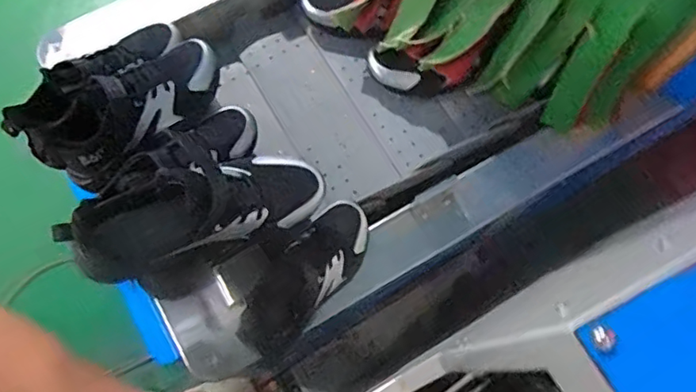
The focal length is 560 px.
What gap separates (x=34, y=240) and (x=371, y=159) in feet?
5.56

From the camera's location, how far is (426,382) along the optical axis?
660 mm

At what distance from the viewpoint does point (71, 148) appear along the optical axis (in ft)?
2.37

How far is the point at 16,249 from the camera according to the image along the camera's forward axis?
209.1cm

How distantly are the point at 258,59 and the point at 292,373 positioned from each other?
743mm

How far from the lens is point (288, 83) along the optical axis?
0.96 metres

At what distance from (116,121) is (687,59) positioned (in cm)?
78.1

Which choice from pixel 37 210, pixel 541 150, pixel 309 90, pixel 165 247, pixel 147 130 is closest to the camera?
pixel 165 247

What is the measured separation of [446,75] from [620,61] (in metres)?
0.25

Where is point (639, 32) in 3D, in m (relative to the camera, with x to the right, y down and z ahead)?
(0.388, -0.218, 0.752)

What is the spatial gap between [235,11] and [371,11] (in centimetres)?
24.0

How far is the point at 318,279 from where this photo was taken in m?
0.71

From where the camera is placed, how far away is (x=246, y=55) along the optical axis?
97.4 centimetres

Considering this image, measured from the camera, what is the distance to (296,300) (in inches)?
27.24

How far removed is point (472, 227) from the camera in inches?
31.99

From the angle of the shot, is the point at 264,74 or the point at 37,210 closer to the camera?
the point at 264,74

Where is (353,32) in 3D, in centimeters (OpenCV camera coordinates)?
(0.9, -27.8, 95.6)

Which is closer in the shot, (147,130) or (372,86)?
(147,130)

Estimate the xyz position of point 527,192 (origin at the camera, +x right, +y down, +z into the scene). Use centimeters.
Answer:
(26.9, -0.5, 84.5)

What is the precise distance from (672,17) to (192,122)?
25.77 inches

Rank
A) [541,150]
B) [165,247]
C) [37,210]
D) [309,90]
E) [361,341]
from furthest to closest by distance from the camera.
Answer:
[37,210]
[361,341]
[309,90]
[541,150]
[165,247]

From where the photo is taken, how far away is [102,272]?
59.9 cm

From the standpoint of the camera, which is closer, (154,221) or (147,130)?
(154,221)
